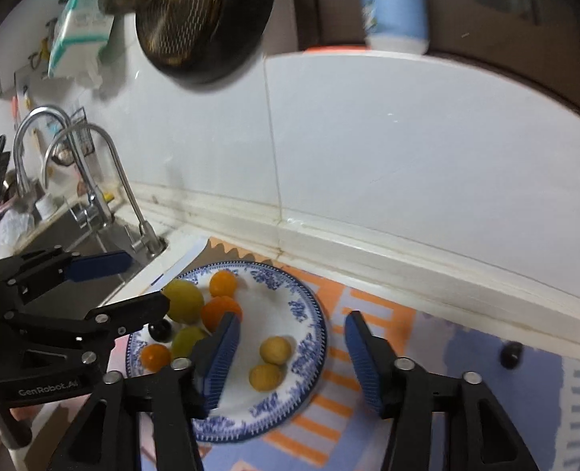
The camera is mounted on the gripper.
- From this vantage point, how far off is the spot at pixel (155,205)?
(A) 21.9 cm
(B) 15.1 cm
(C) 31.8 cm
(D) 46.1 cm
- D
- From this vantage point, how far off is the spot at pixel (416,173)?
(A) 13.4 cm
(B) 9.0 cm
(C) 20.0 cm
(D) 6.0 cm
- C
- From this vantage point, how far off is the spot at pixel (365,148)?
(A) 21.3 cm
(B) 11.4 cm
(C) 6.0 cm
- A
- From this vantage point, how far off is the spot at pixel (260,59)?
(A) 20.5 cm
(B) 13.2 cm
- A
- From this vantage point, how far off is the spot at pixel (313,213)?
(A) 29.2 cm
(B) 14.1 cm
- A
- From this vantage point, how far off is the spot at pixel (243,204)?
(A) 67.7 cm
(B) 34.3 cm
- B
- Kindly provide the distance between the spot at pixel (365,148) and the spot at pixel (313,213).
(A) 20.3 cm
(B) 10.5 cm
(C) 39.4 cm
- B
